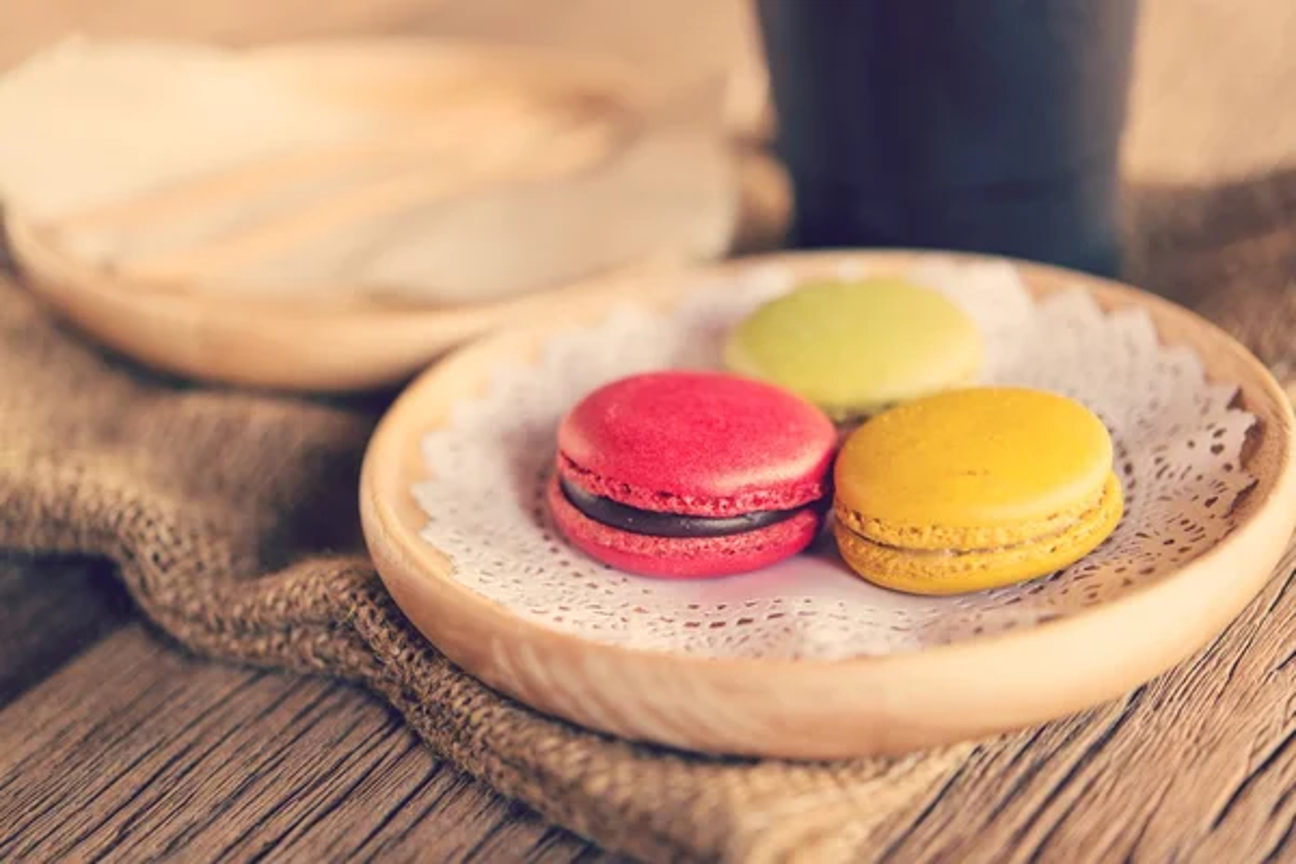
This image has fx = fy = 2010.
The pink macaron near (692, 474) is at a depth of 0.320 metres.
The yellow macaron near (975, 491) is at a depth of 0.309 metres.
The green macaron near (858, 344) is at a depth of 0.359 metres.
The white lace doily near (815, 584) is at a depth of 0.320 metres.
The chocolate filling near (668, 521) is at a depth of 0.320 metres.
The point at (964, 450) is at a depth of 0.317 metres.
